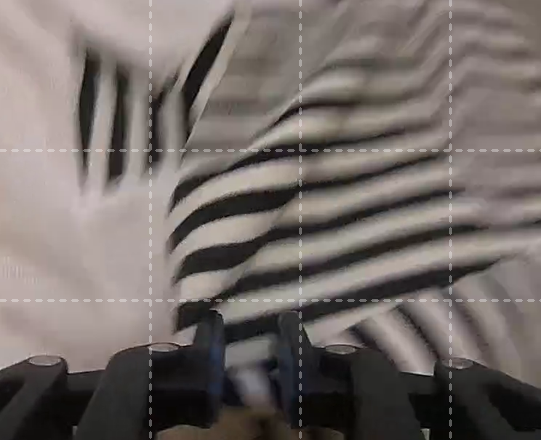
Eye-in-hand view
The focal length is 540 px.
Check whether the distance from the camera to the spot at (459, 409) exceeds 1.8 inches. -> yep
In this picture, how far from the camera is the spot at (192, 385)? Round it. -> The range from the camera to the spot at (192, 385) is 4 inches.
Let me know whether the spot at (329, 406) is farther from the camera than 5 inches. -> nope
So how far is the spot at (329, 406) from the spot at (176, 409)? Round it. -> Taking depth into account, the spot at (329, 406) and the spot at (176, 409) are 1 inch apart.
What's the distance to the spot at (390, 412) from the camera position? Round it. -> From where the picture was taken, the spot at (390, 412) is about 3 inches away.
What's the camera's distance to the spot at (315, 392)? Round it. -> The image puts the spot at (315, 392) at a depth of 4 inches.
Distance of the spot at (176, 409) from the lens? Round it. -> The spot at (176, 409) appears at a camera distance of 4 inches.
